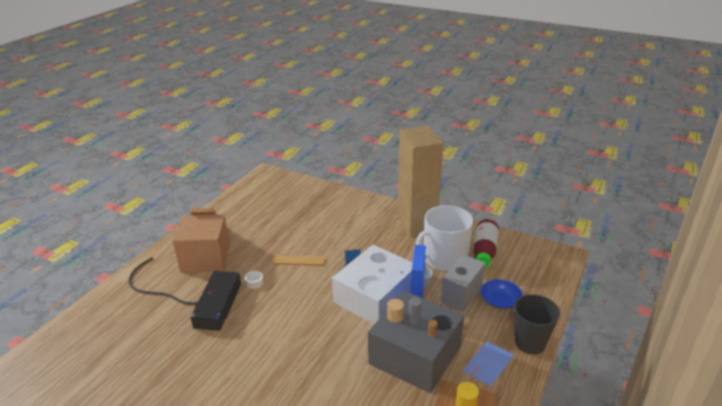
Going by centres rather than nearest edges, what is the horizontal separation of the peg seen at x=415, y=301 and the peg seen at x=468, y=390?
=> 15 centimetres
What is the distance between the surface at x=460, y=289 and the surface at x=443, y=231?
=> 13 centimetres
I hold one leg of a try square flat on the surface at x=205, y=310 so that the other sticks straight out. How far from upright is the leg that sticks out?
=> 0°
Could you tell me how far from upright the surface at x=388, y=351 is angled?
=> 0°
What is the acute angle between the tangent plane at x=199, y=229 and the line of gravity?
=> 90°
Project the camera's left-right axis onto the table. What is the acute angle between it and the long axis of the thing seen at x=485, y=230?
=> 75°
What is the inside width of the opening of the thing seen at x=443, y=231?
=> 10 centimetres
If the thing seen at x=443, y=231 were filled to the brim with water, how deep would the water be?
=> 10 centimetres
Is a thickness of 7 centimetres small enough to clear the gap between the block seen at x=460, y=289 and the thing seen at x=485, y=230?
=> nope
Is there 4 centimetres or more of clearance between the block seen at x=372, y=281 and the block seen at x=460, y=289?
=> yep
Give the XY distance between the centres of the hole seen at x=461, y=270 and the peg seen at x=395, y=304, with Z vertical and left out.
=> 19 centimetres
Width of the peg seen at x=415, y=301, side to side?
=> 2 centimetres
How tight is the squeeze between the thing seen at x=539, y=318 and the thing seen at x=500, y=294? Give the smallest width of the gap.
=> 5 centimetres
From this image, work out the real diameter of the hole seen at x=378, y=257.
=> 4 centimetres
